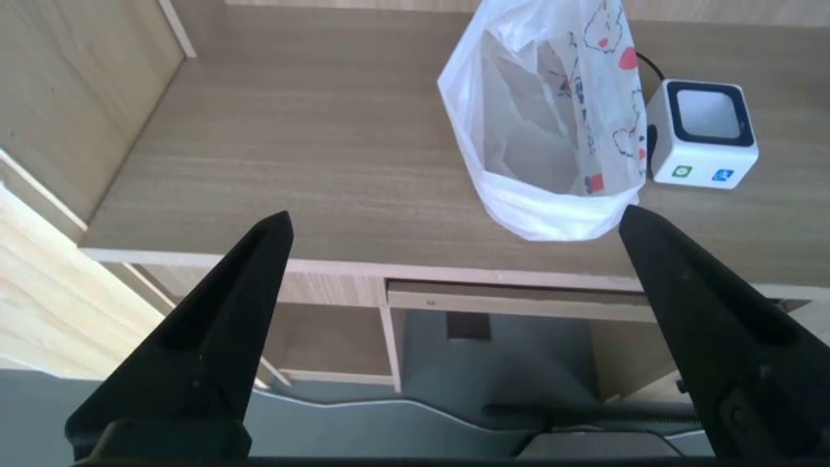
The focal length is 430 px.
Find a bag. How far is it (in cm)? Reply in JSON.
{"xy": [540, 77], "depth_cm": 57.7}
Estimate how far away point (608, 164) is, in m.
0.43
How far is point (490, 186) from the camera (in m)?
0.39
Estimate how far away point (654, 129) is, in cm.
49.1
